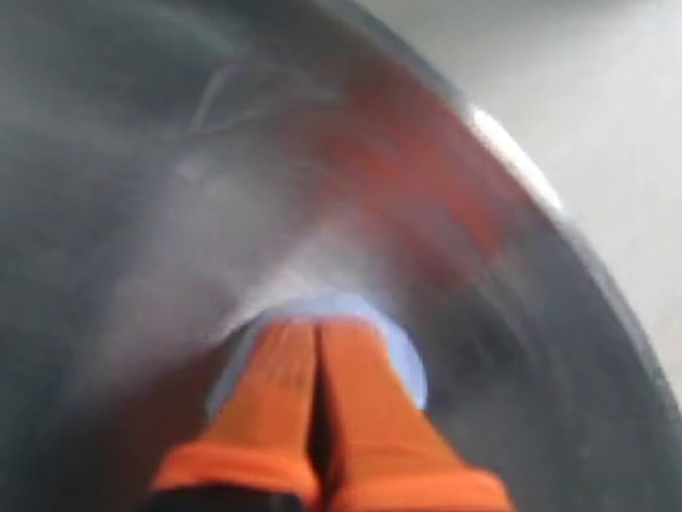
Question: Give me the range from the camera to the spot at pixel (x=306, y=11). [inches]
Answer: Approximately 4.5 inches.

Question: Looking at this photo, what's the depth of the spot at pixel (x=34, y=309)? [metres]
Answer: Approximately 0.118 metres.

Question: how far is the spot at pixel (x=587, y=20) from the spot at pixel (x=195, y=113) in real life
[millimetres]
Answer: Approximately 66 millimetres.

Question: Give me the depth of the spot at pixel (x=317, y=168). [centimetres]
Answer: Approximately 12.5 centimetres.

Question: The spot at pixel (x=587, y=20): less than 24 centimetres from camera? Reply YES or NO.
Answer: YES.

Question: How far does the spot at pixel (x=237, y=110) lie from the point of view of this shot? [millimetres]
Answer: Approximately 120 millimetres.

